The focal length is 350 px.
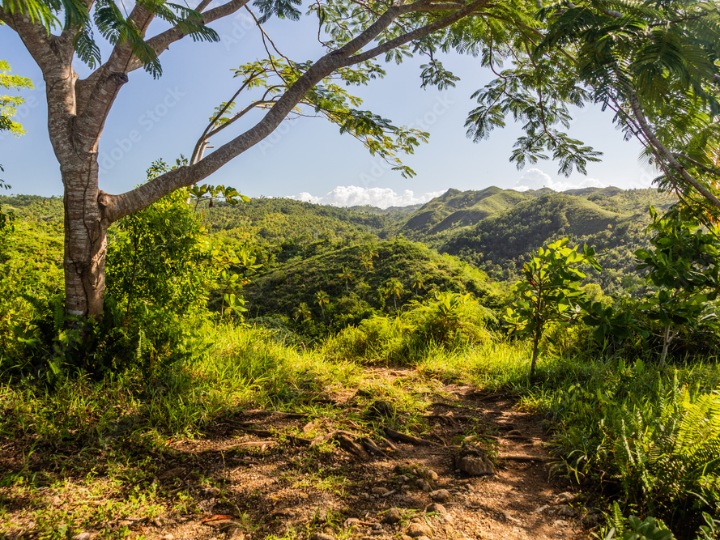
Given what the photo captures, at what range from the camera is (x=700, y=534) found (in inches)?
59.0

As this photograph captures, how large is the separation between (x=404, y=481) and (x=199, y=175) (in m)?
2.76

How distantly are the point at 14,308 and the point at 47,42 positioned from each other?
7.66ft

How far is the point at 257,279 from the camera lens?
197 ft

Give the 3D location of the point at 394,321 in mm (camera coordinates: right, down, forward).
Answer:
(581, 865, 5913)

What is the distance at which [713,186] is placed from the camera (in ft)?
10.4

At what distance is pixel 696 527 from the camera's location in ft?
5.07

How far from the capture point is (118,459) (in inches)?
83.3

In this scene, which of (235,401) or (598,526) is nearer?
(598,526)

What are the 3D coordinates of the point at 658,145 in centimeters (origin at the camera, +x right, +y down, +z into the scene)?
(221, -92, 265)

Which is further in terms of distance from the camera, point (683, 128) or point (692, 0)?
point (683, 128)

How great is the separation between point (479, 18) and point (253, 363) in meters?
4.97

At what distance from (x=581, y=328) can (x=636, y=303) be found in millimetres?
1402

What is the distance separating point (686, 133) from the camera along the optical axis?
274cm

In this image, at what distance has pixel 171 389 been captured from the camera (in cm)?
279

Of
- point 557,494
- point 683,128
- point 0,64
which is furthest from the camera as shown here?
point 0,64

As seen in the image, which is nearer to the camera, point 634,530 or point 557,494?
point 634,530

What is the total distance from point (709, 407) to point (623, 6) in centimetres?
244

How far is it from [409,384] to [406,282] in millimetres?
52390

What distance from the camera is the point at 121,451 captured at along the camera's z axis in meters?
2.19

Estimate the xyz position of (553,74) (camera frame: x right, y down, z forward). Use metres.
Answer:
(2.47, -2.51, 4.54)

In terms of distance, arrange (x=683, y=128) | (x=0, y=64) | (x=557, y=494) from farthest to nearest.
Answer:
(x=0, y=64), (x=683, y=128), (x=557, y=494)

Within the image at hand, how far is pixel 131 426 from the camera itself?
7.88ft
